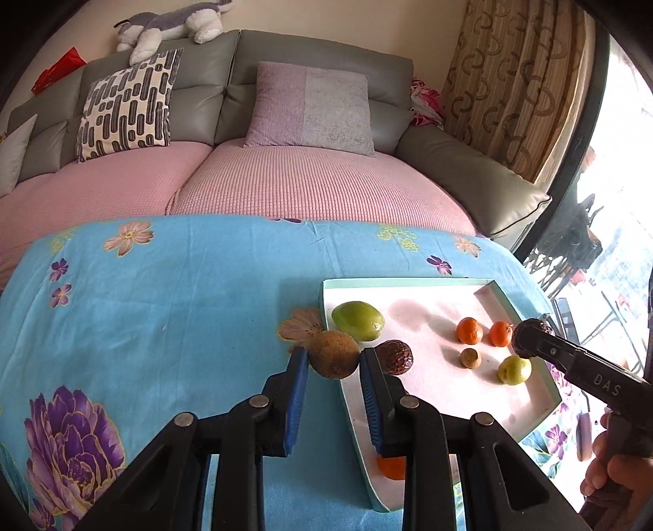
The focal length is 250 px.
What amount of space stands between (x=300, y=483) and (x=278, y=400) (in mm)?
135

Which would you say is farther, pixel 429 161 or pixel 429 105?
pixel 429 105

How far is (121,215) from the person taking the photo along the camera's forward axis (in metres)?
0.339

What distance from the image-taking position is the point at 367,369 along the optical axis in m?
0.097

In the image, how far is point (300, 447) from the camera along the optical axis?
0.560ft

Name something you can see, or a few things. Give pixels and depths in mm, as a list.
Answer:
- small brown nut-like fruit (471,358): 242 mm
- smaller green fruit (514,369): 224 mm
- blue floral cloth (163,310): 225 mm
- wrinkled date (394,358): 215 mm
- small round brown fruit (333,354): 117 mm
- large green fruit (358,321): 234 mm

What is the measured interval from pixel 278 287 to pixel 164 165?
522 millimetres

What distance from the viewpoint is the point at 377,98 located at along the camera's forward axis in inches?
31.86

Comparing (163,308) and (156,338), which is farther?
(163,308)

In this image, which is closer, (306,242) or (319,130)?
(306,242)

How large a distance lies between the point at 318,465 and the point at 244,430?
0.143 meters

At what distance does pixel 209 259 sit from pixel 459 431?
30.6 cm

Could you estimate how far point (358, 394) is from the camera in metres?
0.212

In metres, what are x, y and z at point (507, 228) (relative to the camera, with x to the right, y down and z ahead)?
(0.492, -0.165, 0.557)

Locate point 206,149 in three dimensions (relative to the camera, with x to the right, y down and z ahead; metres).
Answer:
(-0.434, -0.483, 0.700)

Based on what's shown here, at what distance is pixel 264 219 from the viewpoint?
1.203 feet

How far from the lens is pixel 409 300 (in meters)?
0.310

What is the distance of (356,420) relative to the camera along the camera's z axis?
19.5 centimetres
